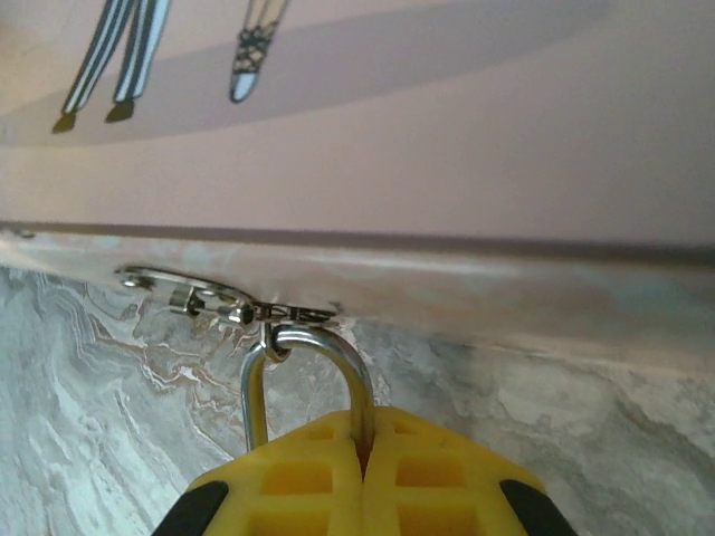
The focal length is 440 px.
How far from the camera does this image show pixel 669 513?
87 millimetres

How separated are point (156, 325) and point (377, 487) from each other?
0.14 metres

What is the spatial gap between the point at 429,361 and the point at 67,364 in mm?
165

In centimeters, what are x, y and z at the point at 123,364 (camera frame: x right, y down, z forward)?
(-9.5, 3.9, 17.4)

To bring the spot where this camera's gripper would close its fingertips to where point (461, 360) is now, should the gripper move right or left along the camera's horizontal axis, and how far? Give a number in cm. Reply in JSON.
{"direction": "right", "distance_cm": 2.6}

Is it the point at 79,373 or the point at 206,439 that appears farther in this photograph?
the point at 79,373

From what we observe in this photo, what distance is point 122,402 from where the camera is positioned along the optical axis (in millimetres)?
168

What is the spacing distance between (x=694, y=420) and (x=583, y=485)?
0.086ft

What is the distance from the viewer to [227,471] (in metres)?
0.07

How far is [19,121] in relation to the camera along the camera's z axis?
0.260 feet

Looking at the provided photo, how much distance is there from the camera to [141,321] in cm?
17.6

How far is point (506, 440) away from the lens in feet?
0.34

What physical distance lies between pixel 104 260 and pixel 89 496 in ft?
0.49

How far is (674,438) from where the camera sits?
90mm

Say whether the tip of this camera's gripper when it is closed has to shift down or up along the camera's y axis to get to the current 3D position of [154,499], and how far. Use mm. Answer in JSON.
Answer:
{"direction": "down", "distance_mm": 44}

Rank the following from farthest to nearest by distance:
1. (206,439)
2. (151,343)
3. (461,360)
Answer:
1. (151,343)
2. (206,439)
3. (461,360)

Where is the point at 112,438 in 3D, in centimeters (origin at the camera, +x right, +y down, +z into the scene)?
(-9.4, 6.5, 16.5)

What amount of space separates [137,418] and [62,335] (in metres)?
0.07

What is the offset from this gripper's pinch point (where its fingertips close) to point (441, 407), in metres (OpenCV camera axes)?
(0.020, 0.001, 0.020)

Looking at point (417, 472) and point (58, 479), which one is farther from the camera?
point (58, 479)

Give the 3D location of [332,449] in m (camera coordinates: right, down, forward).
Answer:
(-0.005, 0.031, 0.074)

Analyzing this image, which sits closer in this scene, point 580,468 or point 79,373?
point 580,468

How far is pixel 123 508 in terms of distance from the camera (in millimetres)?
153

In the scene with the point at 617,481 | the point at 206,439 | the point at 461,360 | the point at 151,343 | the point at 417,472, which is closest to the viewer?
the point at 417,472

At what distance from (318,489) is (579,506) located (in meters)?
0.06

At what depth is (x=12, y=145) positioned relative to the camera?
0.08 meters

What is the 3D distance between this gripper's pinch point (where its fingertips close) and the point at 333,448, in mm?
21
